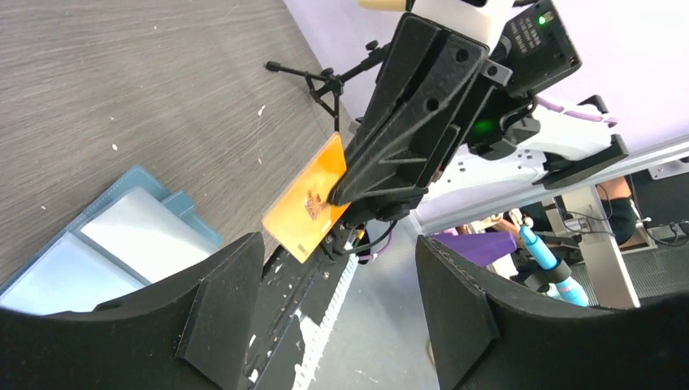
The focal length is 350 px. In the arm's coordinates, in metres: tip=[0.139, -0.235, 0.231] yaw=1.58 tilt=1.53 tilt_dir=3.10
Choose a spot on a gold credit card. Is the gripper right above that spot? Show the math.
Gold credit card: at (300, 218)
Going straight down, the gripper lands at: (94, 329)
Error right in the image ~ 0.008 m
Error up in the image ~ 0.026 m
Image right, in the arm's axes = (cos(yaw), sin(yaw)) = (cos(1.58), sin(1.58)) = (-0.009, 1.000)
Image up, in the arm's axes = (-sin(yaw), cos(yaw)) = (-1.000, -0.009)
Move = error right * image right + error up * image up = 0.008 * (-0.009, 1.000) + 0.026 * (-1.000, -0.009) = (-0.026, 0.008) m
Target = tip + move = (0.139, -0.235) + (-0.026, 0.008) = (0.113, -0.227) m
Length of the move = sqrt((-0.026)**2 + 0.008**2) = 0.027 m
Lined up (within 0.02 m)? 0.027 >= 0.02, so no
